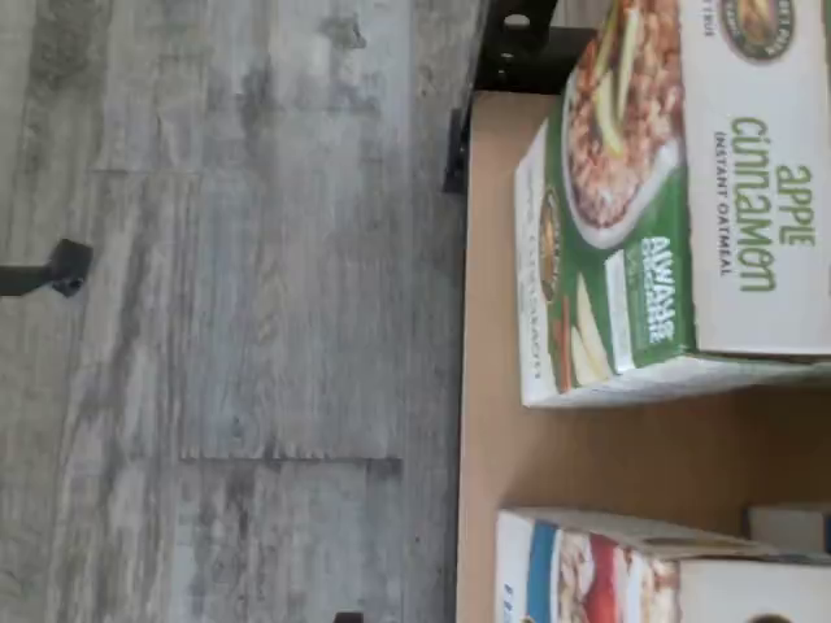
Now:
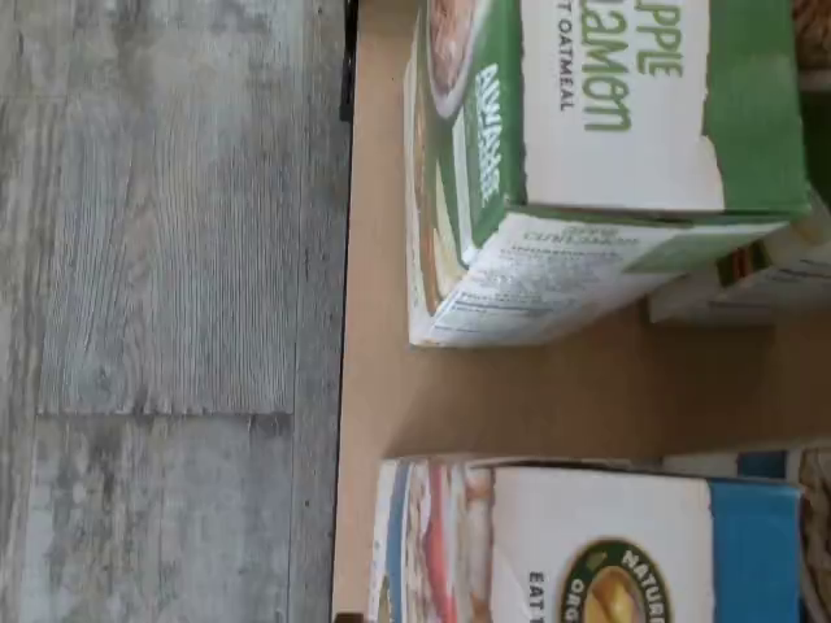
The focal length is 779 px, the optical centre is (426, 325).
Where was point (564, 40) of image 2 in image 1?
[722, 220]
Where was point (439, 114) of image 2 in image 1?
[584, 239]
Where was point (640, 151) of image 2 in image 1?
[784, 307]
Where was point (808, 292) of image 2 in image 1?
out of view
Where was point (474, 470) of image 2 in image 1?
[663, 562]
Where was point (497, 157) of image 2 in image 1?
[671, 312]
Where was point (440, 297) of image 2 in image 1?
[577, 385]
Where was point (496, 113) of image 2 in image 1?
[668, 276]
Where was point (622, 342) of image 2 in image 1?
[711, 404]
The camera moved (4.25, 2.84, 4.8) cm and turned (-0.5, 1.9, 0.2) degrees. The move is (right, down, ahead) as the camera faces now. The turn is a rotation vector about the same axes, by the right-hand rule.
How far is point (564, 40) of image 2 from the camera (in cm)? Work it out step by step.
Match in image 1: (722, 220)
Lens distortion: small
Without the rotation = (722, 220) rotated by (0.5, -1.9, -0.2) degrees = (693, 213)
Disparity in y = 213 - 40 = 173 px
Pixels from centre = 213 - 325 = -112 px
Depth = (focal length · move down - pixels from centre · move ahead) / disparity = (779 · 2.84 - (-112) · 4.8) / 173 = (2212.36 - (-537.6)) / 173 = 2749.96 / 173 = 15.9 cm
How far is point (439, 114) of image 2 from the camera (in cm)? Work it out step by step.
Match in image 1: (584, 239)
Lens distortion: small
Without the rotation = (584, 239) rotated by (0.5, -1.9, -0.2) degrees = (557, 232)
Disparity in x = 557 - 439 = 118 px
Pixels from centre = 557 - 426 = 131 px
Depth = (focal length · move right - pixels from centre · move ahead) / disparity = (779 · 4.25 - 131 · 4.8) / 118 = (3310.75 - 628.8) / 118 = 2681.95 / 118 = 22.7 cm
